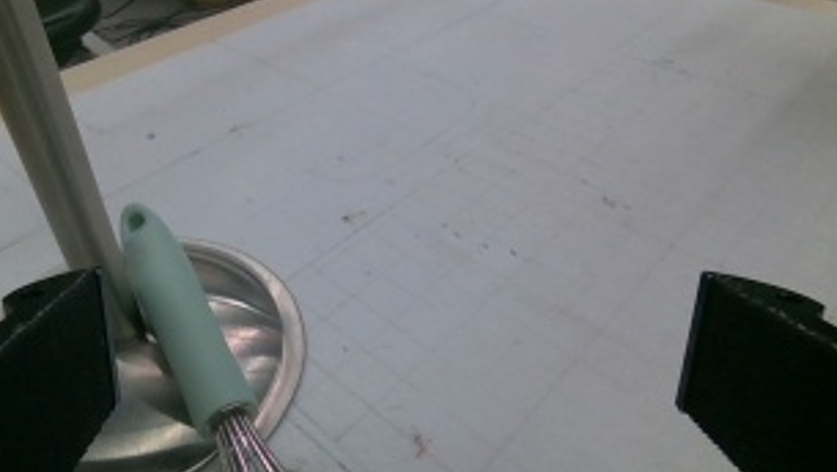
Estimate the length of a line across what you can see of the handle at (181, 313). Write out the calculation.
True size ≈ 2.3 cm
Endpoints: (153, 327), (207, 301)
Size in the image = sqrt((207 - 153)^2 + (327 - 301)^2) = 60 px
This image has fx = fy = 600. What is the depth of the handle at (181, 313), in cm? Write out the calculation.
Distance = focal length * true size / size in the image = 600 * 2.3 / 60 = 23.0 cm
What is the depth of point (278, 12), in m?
0.545
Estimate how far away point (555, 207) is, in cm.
32.9
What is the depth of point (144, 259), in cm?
24.2
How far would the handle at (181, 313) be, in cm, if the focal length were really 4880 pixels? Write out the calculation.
Distance = focal length * true size / size in the image = 4880 * 2.3 / 60 = 187.1 cm
